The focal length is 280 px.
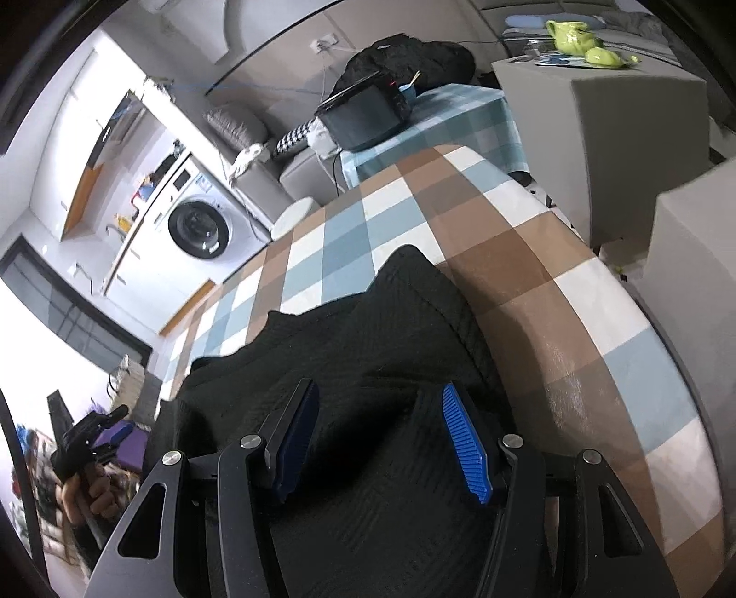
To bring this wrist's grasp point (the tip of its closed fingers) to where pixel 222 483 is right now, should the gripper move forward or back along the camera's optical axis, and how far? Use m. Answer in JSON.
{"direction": "back", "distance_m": 0.075}

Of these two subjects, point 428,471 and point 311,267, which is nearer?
point 428,471

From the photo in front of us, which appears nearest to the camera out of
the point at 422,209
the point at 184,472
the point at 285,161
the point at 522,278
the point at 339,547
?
the point at 184,472

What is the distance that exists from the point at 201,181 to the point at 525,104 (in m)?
1.965

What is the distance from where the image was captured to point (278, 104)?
5.383 feet

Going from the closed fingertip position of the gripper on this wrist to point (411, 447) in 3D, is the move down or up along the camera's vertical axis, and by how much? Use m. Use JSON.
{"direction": "down", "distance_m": 0.034}

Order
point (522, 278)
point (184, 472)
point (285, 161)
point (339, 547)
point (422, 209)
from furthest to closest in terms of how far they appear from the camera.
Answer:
point (285, 161) > point (422, 209) > point (522, 278) > point (339, 547) > point (184, 472)

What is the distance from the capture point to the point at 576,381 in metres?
0.130

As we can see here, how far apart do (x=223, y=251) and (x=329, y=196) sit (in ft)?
3.286

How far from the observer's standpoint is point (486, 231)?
0.755 feet

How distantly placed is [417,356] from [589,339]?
110 mm

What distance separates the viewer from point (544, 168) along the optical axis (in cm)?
57.3

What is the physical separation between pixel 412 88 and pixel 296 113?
4.193ft

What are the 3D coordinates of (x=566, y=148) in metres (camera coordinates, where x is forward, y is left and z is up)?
(0.391, -0.375, 0.331)

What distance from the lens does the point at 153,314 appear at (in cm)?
247.1

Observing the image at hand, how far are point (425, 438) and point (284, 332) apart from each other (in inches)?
7.07

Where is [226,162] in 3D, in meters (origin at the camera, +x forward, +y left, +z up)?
(1.512, 1.030, 1.040)

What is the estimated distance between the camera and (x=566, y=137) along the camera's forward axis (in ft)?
1.209

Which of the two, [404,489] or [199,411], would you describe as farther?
[199,411]

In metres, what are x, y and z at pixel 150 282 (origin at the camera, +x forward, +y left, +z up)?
(2.173, 2.320, 0.337)

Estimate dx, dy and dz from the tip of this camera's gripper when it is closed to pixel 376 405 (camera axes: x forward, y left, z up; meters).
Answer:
(0.029, 0.002, -0.016)

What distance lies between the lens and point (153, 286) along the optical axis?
87.10 inches

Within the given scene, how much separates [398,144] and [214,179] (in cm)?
153.7

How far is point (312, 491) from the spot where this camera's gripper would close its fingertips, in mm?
88

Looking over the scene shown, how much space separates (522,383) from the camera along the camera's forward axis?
149 millimetres

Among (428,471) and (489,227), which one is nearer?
(428,471)

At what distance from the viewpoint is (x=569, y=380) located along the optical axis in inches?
5.21
